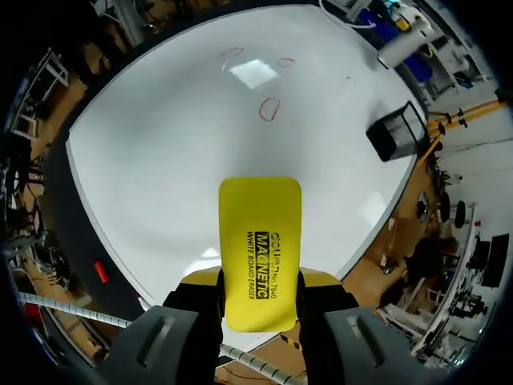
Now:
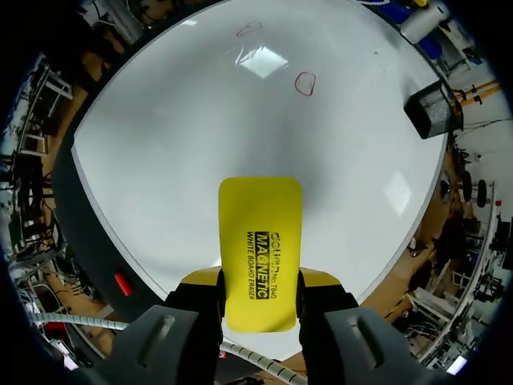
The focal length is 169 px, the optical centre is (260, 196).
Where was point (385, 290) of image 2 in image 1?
hidden
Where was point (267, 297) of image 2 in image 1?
moved
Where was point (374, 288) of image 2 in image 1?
hidden
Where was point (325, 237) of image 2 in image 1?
hidden
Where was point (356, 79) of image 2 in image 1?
[322, 105]
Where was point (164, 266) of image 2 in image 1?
[140, 260]
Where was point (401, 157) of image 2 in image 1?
[358, 178]
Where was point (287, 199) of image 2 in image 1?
moved
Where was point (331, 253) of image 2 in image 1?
hidden
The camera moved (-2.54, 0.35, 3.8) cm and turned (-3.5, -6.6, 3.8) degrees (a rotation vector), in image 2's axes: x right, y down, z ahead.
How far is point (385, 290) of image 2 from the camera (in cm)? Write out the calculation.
Same point in image 1: hidden, so can't triangulate
Depth ≈ 19.2 cm
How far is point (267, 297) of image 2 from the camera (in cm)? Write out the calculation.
Same point in image 1: it moved, so can't triangulate
Depth ≈ 8.5 cm
